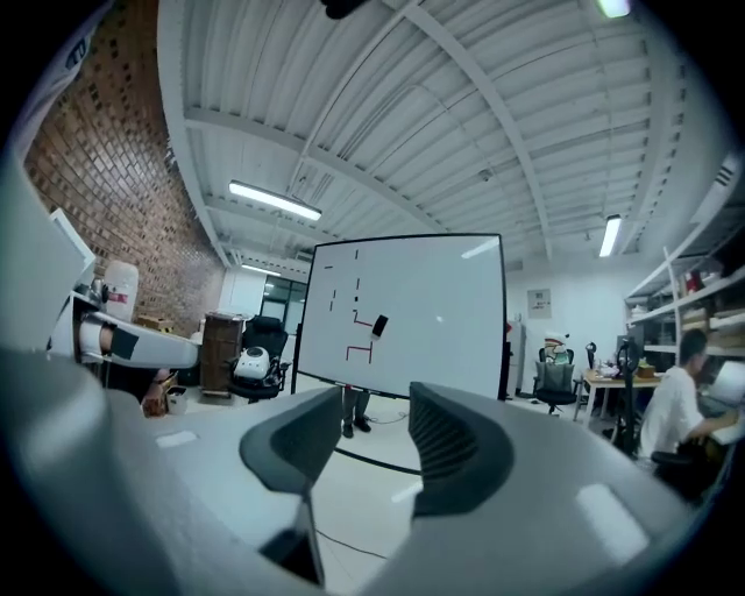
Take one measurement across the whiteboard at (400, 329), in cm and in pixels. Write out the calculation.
Physical span ≈ 89.7 cm
Edge pixels: (400, 236), (400, 397)
Apparent span = 397 − 236 = 161 px
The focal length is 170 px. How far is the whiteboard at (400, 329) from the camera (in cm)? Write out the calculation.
Distance from the camera = focal length × physical span ÷ apparent span = 170 × 89.7 ÷ 161 = 94.7 cm
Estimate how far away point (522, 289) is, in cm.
312.3
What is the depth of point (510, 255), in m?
3.35
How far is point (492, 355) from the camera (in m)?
0.73
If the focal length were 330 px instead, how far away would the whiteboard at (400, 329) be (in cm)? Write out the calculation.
Distance from the camera = focal length × physical span ÷ apparent span = 330 × 89.7 ÷ 161 = 183.9 cm
